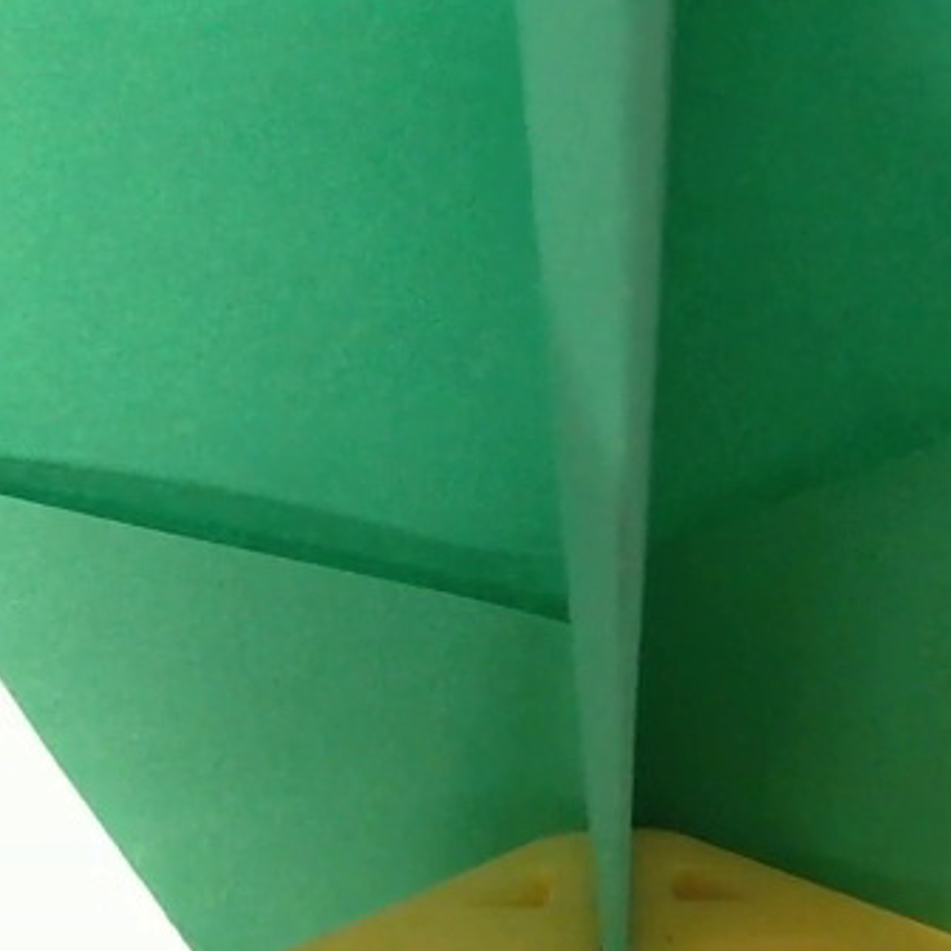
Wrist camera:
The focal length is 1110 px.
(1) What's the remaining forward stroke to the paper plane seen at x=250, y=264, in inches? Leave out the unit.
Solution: 0.2
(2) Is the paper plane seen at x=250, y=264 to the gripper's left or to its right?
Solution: left
